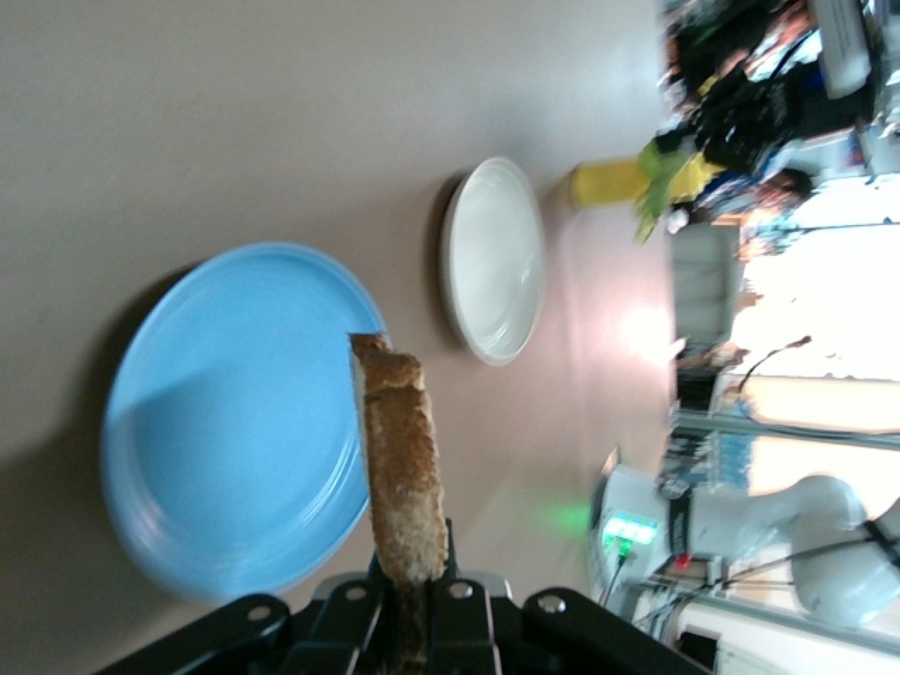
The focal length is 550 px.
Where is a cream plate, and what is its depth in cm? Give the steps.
Location: (492, 259)
Opposite edges: (492, 158), (492, 364)
Size in pixels = 364 - 158 = 206 px
True size ≈ 20.7 cm
Distance = focal length × true size / size in pixels = 550 × 20.7 / 206 = 55.3 cm
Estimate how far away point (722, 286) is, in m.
1.985
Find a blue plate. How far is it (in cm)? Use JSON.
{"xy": [227, 423], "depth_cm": 30.3}
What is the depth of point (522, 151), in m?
0.653
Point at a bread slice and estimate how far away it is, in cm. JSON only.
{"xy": [401, 450], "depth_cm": 12.8}
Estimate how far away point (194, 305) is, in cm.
28.3
